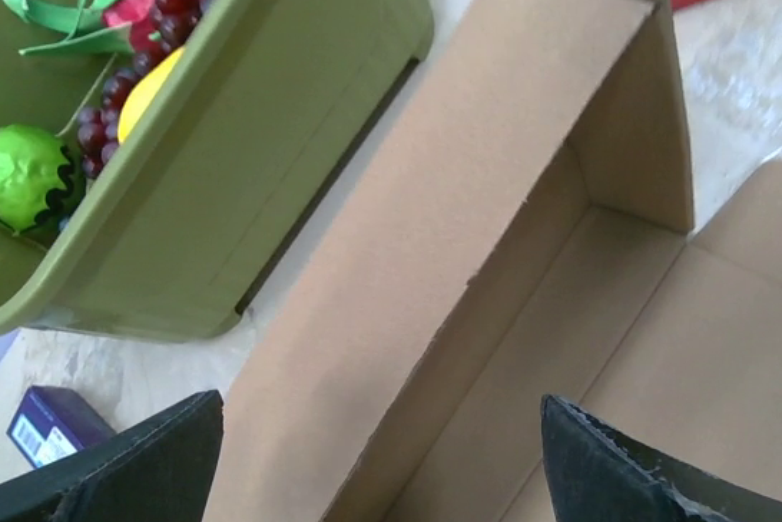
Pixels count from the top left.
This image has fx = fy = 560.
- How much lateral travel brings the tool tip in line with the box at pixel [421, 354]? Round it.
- Seen from the wrist camera, the box at pixel [421, 354] is offset from the fingertips by 1 cm to the right.
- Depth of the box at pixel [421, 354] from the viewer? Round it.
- The box at pixel [421, 354] appears at a camera distance of 16 cm.
